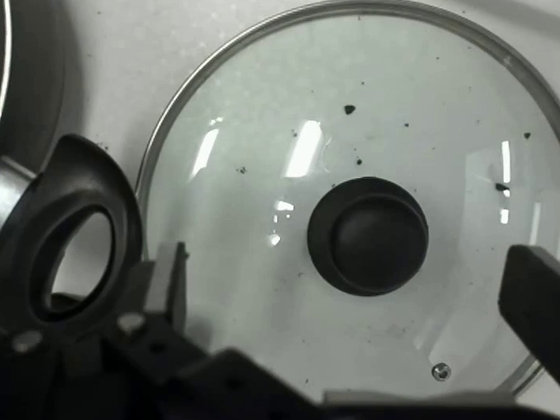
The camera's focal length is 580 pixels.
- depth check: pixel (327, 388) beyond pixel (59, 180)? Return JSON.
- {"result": true}
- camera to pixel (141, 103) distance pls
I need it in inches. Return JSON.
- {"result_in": 12.7}
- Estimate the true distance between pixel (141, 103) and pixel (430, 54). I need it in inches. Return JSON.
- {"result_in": 6.4}
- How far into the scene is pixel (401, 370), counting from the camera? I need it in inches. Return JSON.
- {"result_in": 13.3}
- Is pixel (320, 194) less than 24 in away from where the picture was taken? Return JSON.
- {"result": true}
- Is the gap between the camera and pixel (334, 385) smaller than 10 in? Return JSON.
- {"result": false}
